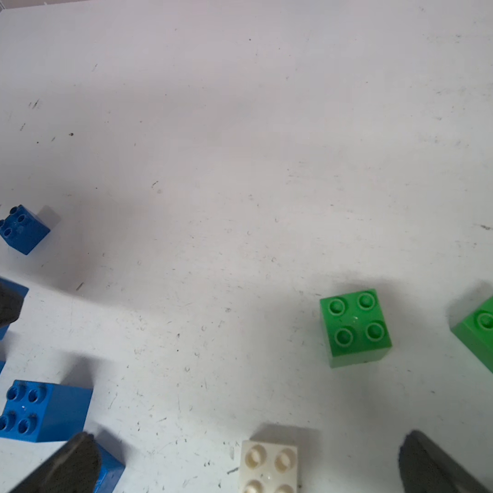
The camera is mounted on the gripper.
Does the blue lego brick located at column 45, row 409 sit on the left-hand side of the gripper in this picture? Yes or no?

yes

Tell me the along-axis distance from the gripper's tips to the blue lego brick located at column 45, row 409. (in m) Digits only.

0.070

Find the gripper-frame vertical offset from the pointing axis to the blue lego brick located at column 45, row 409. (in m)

down by 0.067

